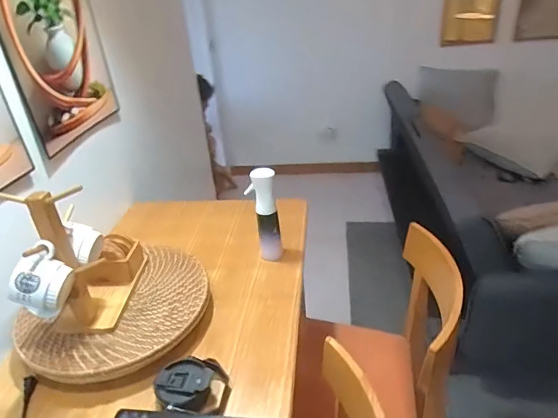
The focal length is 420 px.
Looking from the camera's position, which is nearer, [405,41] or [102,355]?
[102,355]

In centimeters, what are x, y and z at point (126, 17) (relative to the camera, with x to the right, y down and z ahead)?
(-48.4, -60.7, 132.1)

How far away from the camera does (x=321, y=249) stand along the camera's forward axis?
209.7 centimetres

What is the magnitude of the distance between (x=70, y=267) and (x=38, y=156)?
1.054ft

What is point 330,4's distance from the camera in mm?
2528

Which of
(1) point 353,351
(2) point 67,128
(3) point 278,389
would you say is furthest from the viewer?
(1) point 353,351

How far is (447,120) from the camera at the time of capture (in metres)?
2.347

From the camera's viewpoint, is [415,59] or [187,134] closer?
[187,134]

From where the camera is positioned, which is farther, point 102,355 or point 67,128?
point 67,128

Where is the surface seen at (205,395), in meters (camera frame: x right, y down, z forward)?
(-0.128, 0.323, 0.725)

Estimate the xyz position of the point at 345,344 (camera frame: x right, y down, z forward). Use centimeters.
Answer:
(18.7, 38.1, 119.5)

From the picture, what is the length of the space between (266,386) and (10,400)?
18.08 inches

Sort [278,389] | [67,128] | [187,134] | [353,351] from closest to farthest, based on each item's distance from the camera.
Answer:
[278,389]
[67,128]
[353,351]
[187,134]

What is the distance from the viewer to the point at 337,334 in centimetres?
122.4

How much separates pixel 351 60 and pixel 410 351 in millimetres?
2015

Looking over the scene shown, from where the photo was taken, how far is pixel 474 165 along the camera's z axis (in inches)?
75.90

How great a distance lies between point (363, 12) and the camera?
2543 millimetres

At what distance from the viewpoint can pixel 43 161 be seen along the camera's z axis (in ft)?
3.012

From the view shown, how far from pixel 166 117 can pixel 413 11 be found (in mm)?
1667

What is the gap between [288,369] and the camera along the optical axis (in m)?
0.771

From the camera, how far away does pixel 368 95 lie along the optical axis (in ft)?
9.026

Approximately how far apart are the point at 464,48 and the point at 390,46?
0.420m

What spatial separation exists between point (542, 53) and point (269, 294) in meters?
2.333
